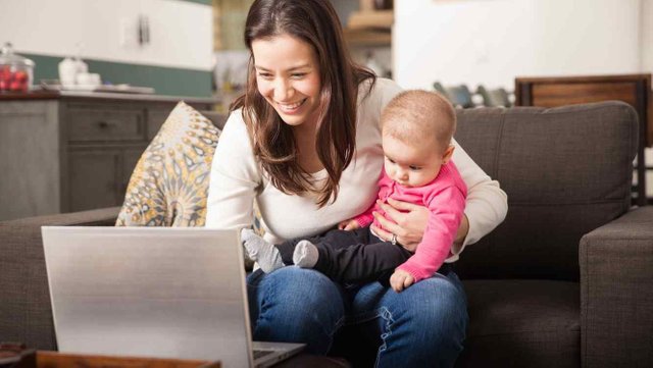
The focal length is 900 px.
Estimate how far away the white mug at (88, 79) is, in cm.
413.7
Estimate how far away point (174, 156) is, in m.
2.33
